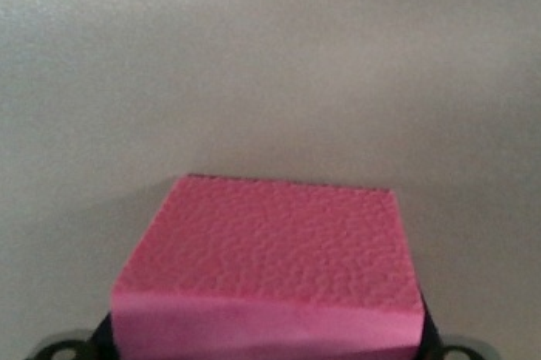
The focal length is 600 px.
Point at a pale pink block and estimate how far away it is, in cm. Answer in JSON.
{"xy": [266, 306], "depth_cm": 11.7}
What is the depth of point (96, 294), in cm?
18.1
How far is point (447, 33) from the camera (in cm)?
15.7
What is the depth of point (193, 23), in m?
0.16
